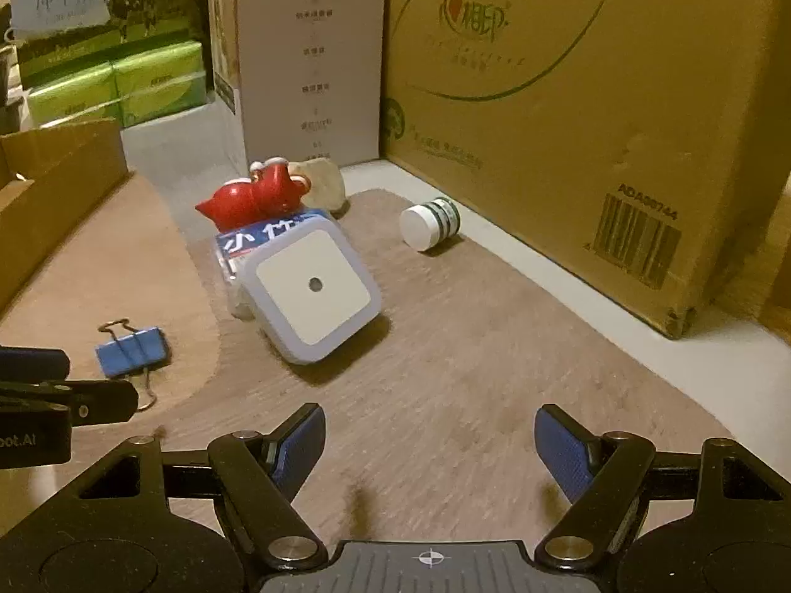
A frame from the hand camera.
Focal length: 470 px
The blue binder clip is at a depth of 21.9 centimeters.
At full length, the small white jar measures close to 4.2 centimeters.
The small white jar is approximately 3.0 centimeters in width.
